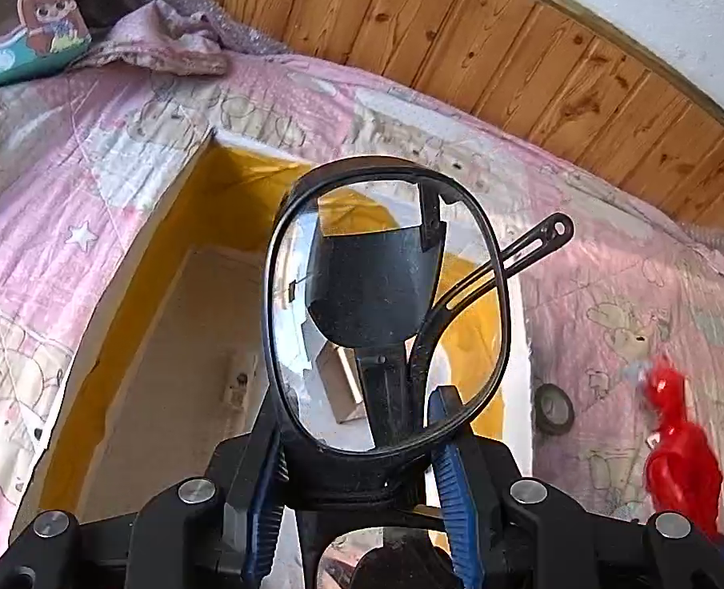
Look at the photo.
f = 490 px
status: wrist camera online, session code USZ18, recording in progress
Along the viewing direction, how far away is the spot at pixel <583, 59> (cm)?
54.3
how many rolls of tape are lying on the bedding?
there's one roll of tape on the bedding.
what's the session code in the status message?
it's USZ18
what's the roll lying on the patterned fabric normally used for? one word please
sticking
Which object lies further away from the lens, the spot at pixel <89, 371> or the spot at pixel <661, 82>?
spot at pixel <661, 82>
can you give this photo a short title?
gripper over an open box
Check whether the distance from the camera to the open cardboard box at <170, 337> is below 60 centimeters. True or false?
True.
